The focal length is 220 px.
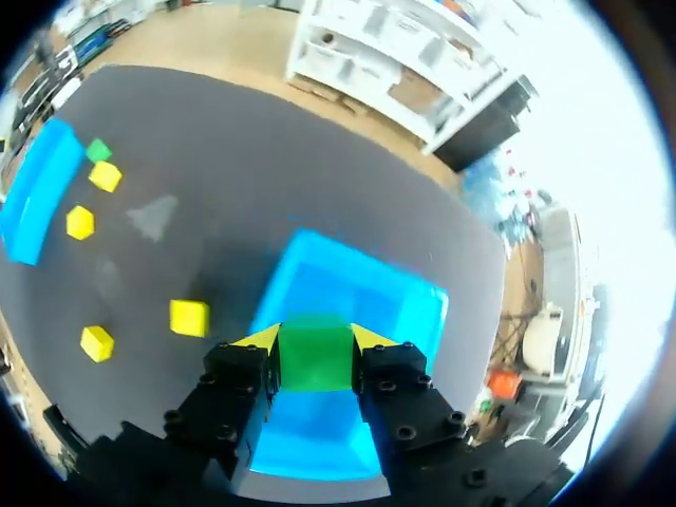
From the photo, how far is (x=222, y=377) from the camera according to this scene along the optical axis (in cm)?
6.6

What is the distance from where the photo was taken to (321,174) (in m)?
0.276

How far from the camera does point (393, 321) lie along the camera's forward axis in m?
0.249

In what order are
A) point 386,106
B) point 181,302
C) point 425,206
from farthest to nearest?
point 386,106 > point 425,206 > point 181,302

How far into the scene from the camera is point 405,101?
1.177 metres

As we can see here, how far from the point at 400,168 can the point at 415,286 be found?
201 mm

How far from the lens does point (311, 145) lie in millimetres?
284

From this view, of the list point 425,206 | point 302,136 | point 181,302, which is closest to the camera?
point 181,302

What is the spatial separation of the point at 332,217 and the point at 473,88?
132.5cm

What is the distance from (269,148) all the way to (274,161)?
22mm

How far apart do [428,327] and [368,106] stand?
4.838ft

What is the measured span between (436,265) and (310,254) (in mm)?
198

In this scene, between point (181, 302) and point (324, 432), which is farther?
point (324, 432)

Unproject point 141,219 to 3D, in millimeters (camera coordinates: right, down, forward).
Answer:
(-224, -34, 203)

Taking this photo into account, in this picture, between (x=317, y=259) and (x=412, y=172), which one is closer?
(x=317, y=259)

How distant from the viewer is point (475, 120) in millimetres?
953

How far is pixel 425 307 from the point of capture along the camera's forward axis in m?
0.223

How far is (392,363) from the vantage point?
0.241 feet

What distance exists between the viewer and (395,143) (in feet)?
4.268

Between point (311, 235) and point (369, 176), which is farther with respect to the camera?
point (369, 176)

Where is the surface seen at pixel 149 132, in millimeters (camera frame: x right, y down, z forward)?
(-265, -174, 226)

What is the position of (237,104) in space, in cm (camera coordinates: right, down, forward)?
(-13.4, -21.9, 27.2)

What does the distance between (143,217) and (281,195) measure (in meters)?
0.180
